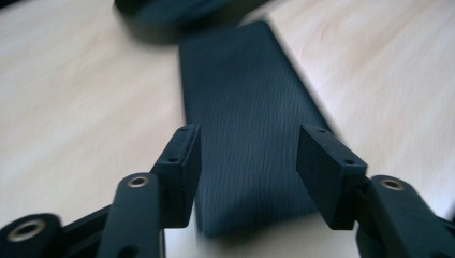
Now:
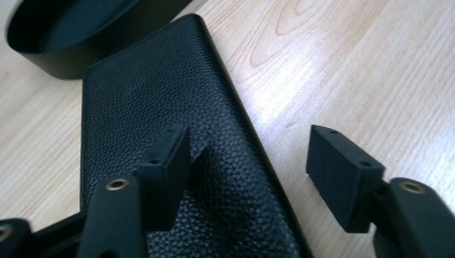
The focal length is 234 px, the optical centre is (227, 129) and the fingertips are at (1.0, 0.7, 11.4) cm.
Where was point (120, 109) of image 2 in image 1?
[207, 73]
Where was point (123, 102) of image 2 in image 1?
[209, 69]
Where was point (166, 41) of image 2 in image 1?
[245, 34]
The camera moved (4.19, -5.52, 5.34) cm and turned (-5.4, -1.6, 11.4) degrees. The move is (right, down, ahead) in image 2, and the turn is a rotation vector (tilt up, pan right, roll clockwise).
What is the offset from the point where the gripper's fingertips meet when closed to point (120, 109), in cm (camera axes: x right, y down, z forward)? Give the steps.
In image 1: (207, 73)
Lens distortion: small
With the camera's turn undone = (207, 73) rotated by (5.4, 1.6, -11.4) degrees = (200, 54)
Disparity in x = 200 - 120 = 80 px
Pixels from centre = 200 - 227 = -27 px
Depth = (focal length × move right - pixels from centre × move ahead) / disparity = (234 × 4.19 - (-27) × 5.34) / 80 = (980.46 - (-144.18)) / 80 = 1124.64 / 80 = 14.1 cm
Right of the camera = (x - centre x) × depth / focal length = (120 - 227) × 14.1 / 234 = -6.4 cm
Down from the camera = (y - centre y) × depth / focal length = (109 - 129) × 14.1 / 234 = -1.2 cm
Offset = (right, down, depth) - fingertips = (-6.4, -1.2, 14.1) - (1.0, 0.7, 11.4) = (-7.4, -1.9, 2.7) cm
Between the fingers? no
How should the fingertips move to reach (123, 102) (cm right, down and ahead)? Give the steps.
In image 1: (209, 69)
Lens distortion: small
With the camera's turn undone = (209, 69) rotated by (5.4, 1.6, -11.4) degrees = (201, 49)
Disparity in x = 201 - 123 = 78 px
Pixels from centre = 201 - 227 = -26 px
Depth = (focal length × move right - pixels from centre × move ahead) / disparity = (234 × 4.19 - (-26) × 5.34) / 78 = (980.46 - (-138.84)) / 78 = 1119.3 / 78 = 14.3 cm
Right of the camera = (x - centre x) × depth / focal length = (123 - 227) × 14.3 / 234 = -6.4 cm
Down from the camera = (y - centre y) × depth / focal length = (102 - 129) × 14.3 / 234 = -1.7 cm
Offset = (right, down, depth) - fingertips = (-6.4, -1.7, 14.3) - (1.0, 0.7, 11.4) = (-7.4, -2.4, 2.9) cm
Between the fingers? no
